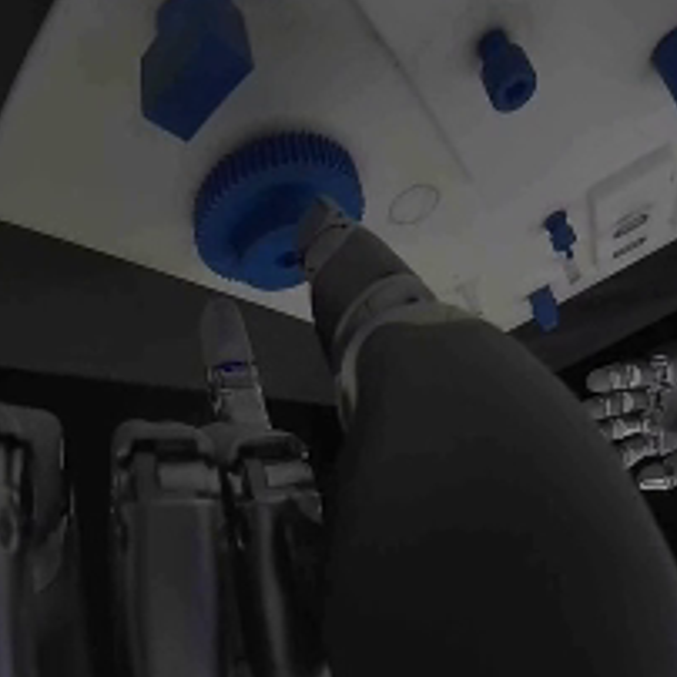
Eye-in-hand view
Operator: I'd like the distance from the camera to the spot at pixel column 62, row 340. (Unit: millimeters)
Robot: about 193 millimeters
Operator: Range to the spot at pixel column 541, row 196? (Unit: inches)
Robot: about 8.3 inches
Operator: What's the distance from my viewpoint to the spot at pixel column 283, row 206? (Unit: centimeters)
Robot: about 13.8 centimeters
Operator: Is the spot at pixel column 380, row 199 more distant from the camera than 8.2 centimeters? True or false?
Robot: true
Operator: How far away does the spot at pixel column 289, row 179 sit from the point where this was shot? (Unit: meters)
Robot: about 0.135 meters
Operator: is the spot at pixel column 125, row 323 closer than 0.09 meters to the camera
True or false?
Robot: false
